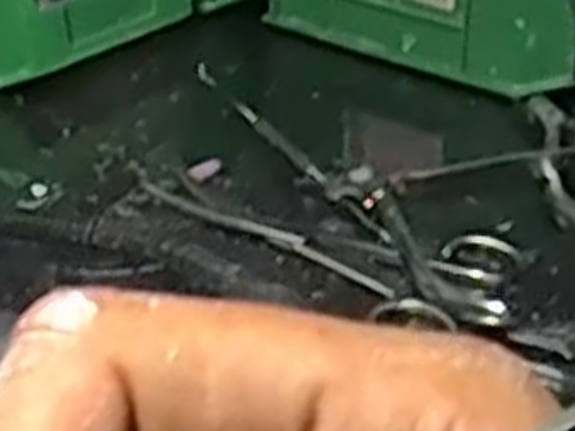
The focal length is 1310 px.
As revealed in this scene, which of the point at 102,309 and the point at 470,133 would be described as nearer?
the point at 102,309

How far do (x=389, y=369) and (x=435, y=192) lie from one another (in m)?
0.370

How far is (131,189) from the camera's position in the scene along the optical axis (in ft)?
1.613

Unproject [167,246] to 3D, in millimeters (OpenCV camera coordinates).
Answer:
(-41, 11, 445)

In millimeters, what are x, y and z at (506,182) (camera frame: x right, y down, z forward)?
(82, -12, 491)

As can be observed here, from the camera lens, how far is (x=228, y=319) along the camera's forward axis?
137 millimetres

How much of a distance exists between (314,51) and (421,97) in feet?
0.205

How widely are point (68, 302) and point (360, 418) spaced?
3.2cm

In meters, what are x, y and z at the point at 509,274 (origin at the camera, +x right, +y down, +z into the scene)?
(0.075, 0.020, 0.439)

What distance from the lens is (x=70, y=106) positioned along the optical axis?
1.853 ft

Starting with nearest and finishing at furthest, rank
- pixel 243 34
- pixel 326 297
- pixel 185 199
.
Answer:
pixel 326 297
pixel 185 199
pixel 243 34

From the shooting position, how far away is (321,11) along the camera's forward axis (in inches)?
24.83

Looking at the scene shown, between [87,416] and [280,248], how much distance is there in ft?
1.092

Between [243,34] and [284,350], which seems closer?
[284,350]

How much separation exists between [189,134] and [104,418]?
413mm

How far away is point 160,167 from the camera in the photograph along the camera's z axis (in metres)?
0.509

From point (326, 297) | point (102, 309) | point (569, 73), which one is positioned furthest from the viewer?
point (569, 73)

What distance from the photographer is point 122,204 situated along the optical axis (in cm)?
48.1

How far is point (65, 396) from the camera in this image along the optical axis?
126mm

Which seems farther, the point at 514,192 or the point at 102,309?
the point at 514,192

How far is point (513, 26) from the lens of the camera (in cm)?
56.4

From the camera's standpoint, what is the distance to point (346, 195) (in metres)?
0.484

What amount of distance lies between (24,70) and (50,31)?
0.070 feet
